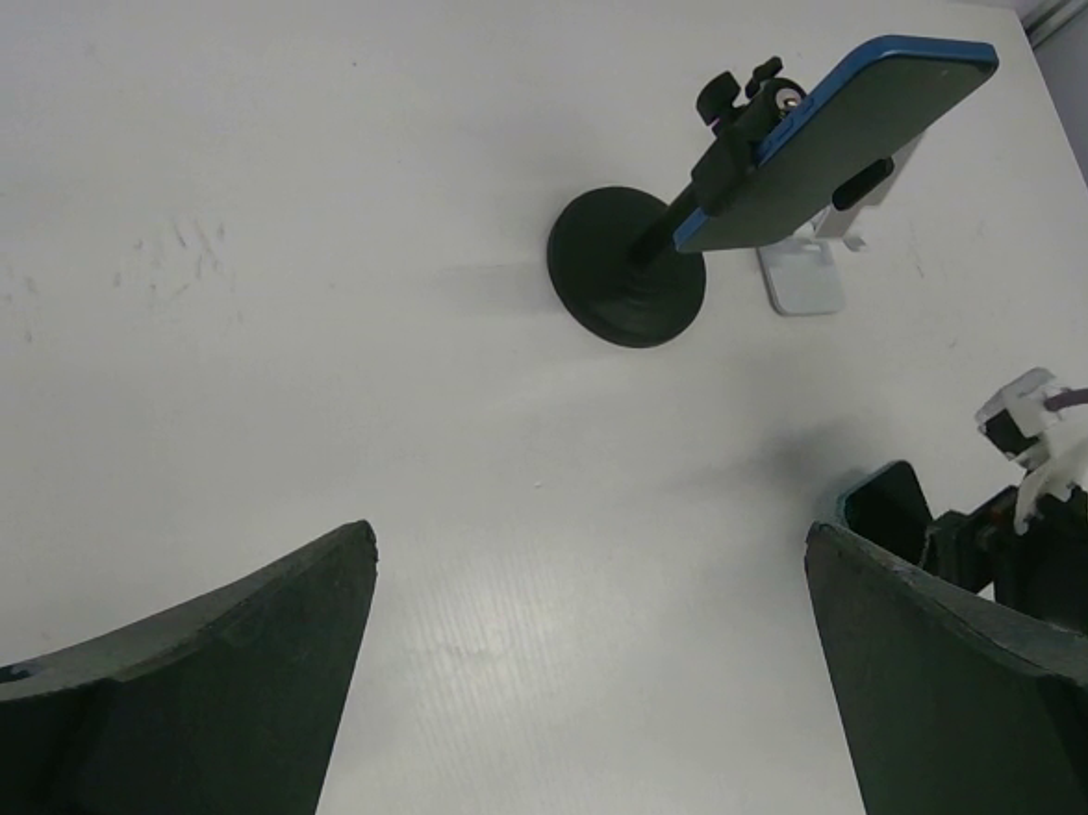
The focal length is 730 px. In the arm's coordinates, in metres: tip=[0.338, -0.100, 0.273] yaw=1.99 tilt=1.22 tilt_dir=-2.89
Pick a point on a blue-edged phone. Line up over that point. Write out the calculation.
Blue-edged phone: pixel (896, 84)
Where the gripper would land: (389, 622)
Offset right in the picture ~ 0.125 m
Offset up in the picture ~ 0.177 m
Picture right, in the arm's axes = (cos(yaw), sin(yaw)) = (cos(1.99), sin(1.99)) = (-0.407, 0.913)
Picture up, in the arm's axes = (-sin(yaw), cos(yaw)) = (-0.913, -0.407)
Move = offset right * picture right + offset up * picture up = 0.125 * (-0.407, 0.913) + 0.177 * (-0.913, -0.407) = (-0.212, 0.042) m
Target = tip + move = (0.338, -0.100) + (-0.212, 0.042) = (0.126, -0.058) m
Distance to move = sqrt((-0.212)**2 + 0.042**2) = 0.216 m
Lined up before the move (within 0.02 m)? 0.216 >= 0.02, so no
